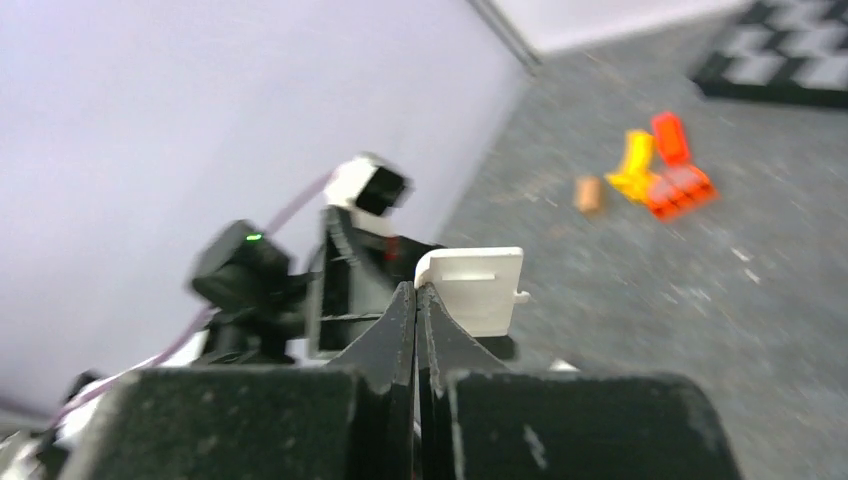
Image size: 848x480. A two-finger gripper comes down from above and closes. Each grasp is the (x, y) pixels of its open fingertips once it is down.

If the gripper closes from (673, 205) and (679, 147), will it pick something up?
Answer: No

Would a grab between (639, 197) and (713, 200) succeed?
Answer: No

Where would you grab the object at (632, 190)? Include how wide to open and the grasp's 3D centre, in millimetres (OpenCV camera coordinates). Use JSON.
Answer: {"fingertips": [[660, 169], [697, 138]], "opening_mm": 52, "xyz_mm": [313, -106, 523]}

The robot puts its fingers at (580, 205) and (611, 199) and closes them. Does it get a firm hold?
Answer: Yes

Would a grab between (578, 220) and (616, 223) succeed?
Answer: No

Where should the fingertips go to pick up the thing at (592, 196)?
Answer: [[572, 205], [621, 196]]

